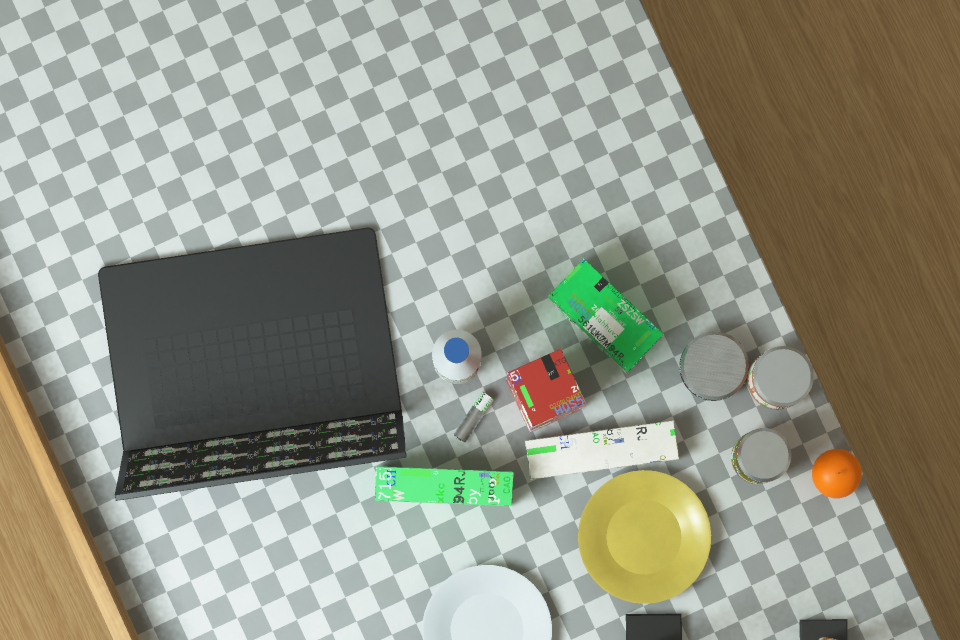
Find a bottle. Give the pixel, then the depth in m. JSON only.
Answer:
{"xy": [456, 356], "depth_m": 4.686}

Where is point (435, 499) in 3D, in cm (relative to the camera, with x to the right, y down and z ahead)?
(-5.4, 22.0, 481.8)

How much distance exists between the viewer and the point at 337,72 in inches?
194.46

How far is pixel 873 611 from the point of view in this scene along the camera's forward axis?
4898 millimetres

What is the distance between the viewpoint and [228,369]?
490.3 centimetres

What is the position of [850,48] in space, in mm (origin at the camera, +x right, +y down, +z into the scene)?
(527, -386, 5602)

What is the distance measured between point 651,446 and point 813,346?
75.8 cm

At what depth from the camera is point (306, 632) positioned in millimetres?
4895

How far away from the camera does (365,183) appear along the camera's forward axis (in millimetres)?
4931

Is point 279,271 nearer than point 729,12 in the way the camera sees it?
Yes

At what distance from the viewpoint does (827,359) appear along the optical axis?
219.45 inches

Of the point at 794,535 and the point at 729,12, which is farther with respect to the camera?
the point at 729,12

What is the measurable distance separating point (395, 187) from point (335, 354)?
22.3 centimetres

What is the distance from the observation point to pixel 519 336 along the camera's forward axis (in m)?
4.92

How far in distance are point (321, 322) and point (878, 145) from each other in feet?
3.47

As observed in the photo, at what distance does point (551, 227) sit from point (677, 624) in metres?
0.52

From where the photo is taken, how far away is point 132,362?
193.08 inches
